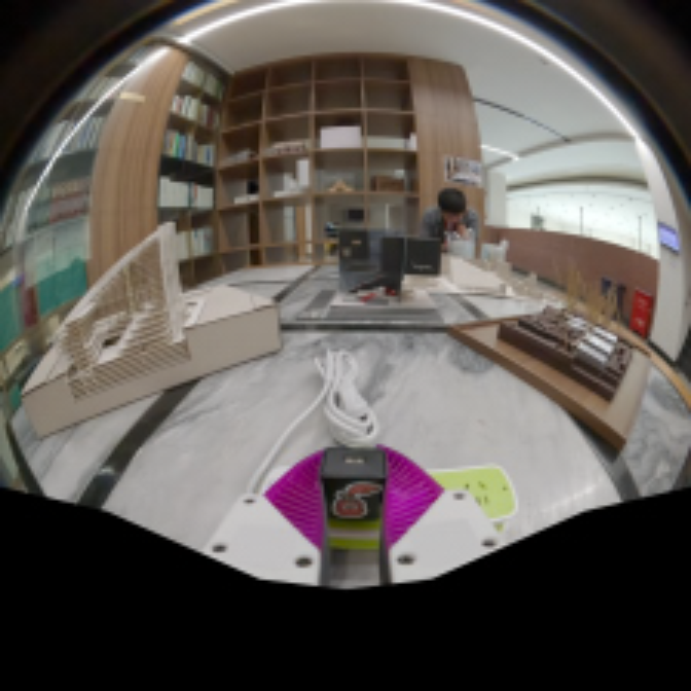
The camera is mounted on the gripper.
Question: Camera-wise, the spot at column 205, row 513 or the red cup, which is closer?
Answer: No red cup in view.

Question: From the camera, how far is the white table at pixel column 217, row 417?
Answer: 30.2 cm.

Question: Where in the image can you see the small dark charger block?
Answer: column 353, row 501

